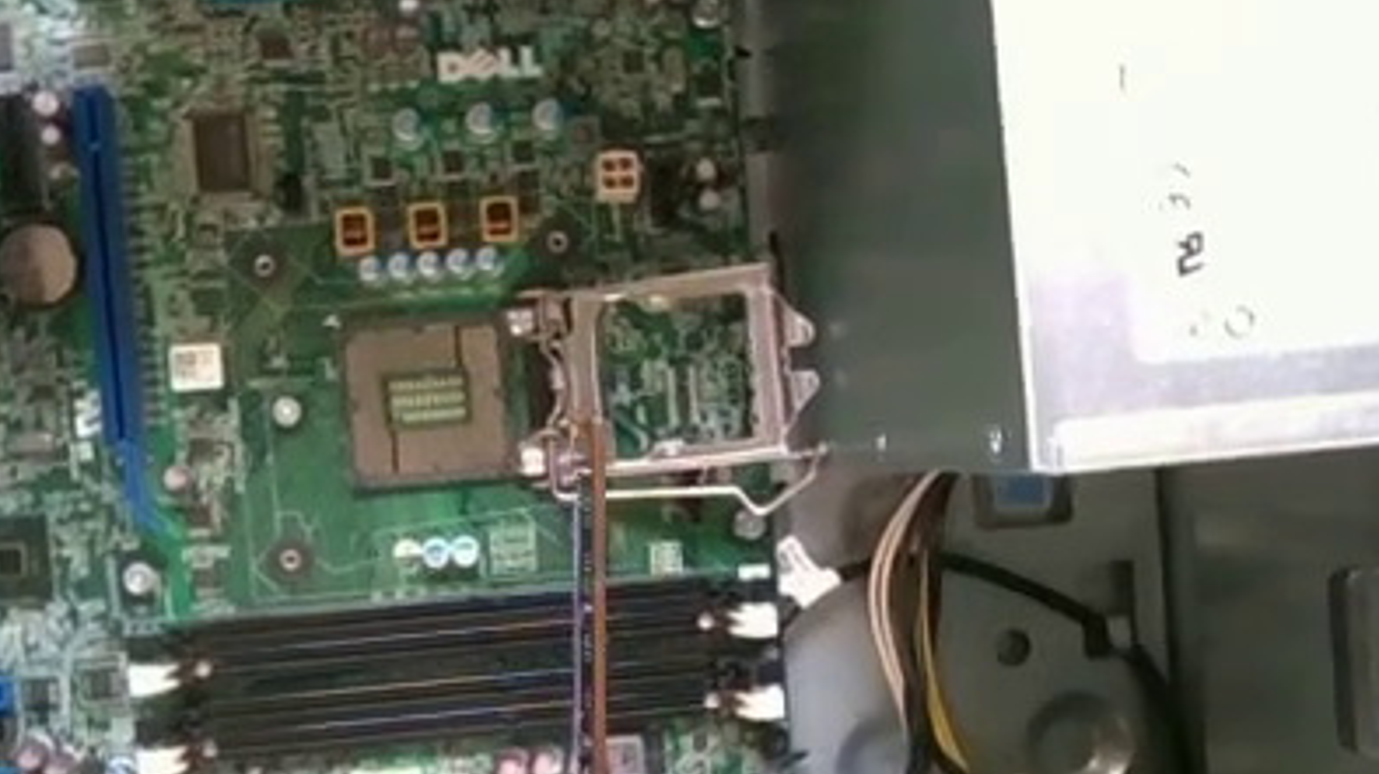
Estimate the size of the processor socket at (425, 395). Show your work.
Physical span ≈ 4.0 cm
Opposite edges: (421, 324), (432, 482)
Apparent span = sqrt((432 - 421)^2 + (482 - 324)^2) = 158 px
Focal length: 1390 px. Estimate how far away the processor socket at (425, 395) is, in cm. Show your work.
Distance = focal length * physical span / apparent span = 1390 * 4.0 / 158 = 35.2 cm
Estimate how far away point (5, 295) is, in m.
0.344
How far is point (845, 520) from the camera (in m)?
0.368
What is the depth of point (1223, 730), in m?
0.345
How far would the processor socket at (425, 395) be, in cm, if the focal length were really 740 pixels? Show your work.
Distance = focal length * physical span / apparent span = 740 * 4.0 / 158 = 18.7 cm
